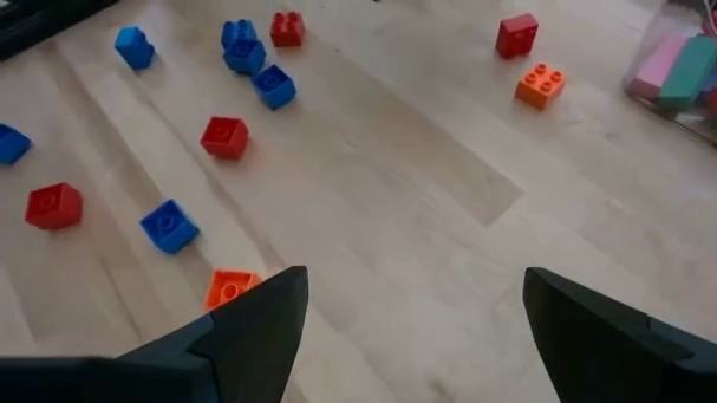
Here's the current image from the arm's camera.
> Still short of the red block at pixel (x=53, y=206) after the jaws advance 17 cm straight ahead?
yes
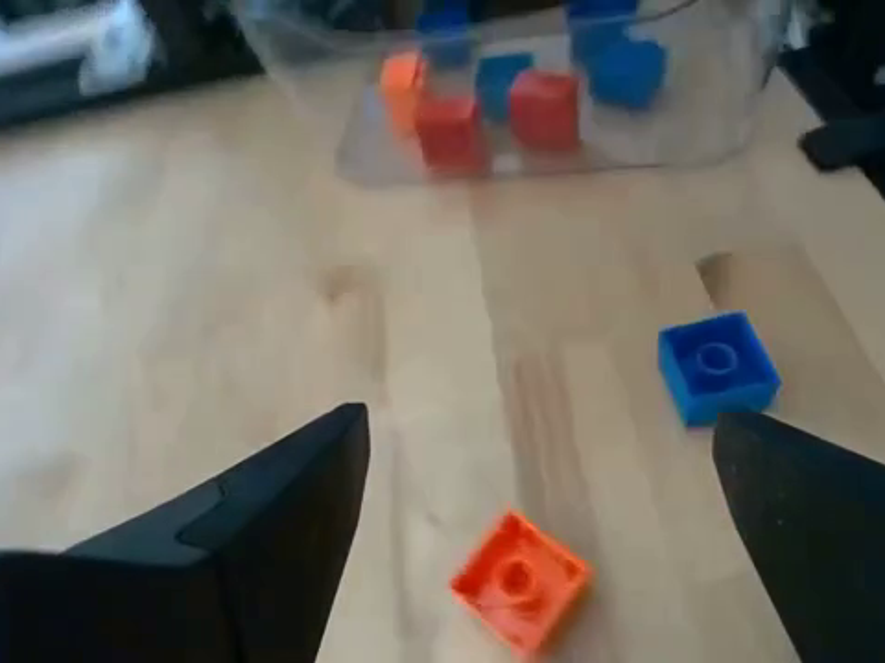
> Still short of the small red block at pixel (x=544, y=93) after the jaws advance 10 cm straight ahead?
yes
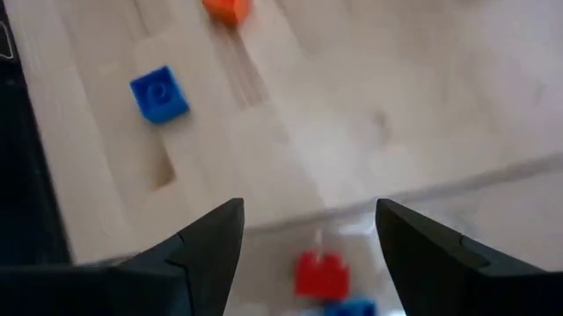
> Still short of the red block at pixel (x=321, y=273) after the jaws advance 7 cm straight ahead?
no
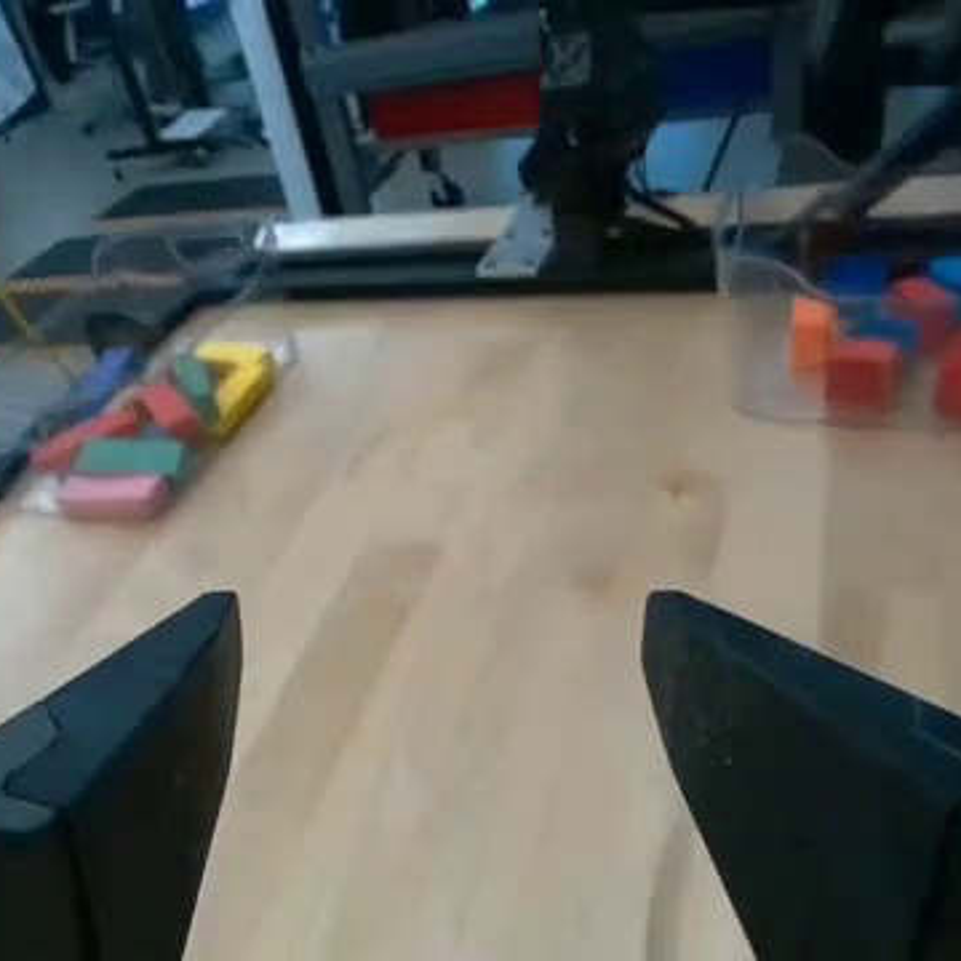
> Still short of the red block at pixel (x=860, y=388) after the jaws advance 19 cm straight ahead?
yes
